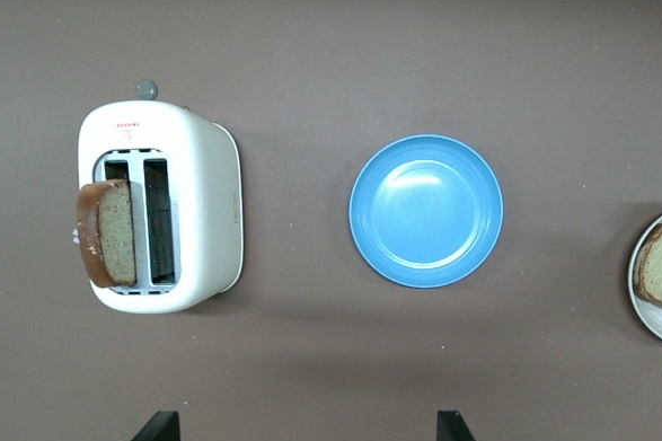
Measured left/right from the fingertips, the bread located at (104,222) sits 0.206 meters to the left.
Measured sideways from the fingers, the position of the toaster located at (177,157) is 0.151 meters to the left.
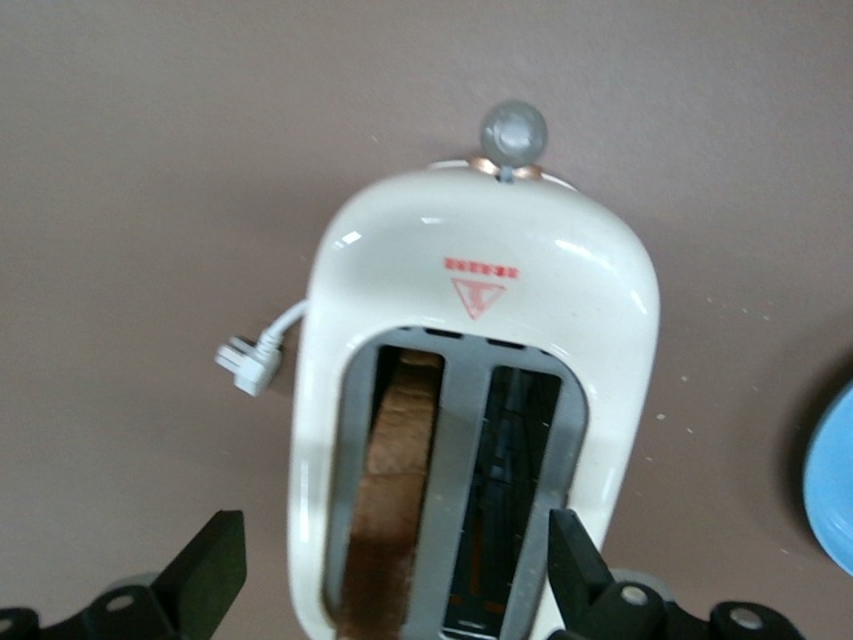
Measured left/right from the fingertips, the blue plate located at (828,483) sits 0.265 meters to the right.
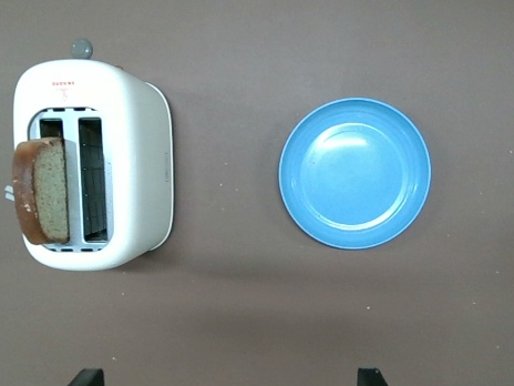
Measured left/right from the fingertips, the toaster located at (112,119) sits 0.140 meters to the left.
